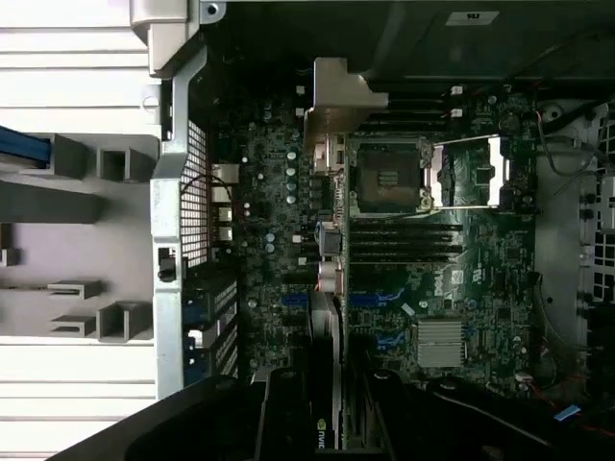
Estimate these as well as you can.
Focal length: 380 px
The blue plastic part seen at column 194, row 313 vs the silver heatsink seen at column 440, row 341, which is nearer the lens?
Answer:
The blue plastic part.
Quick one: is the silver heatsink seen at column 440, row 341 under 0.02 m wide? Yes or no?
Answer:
No.
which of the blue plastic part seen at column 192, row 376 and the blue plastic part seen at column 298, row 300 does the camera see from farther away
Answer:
The blue plastic part seen at column 298, row 300.
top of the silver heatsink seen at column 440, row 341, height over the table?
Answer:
Around 0.020 m.
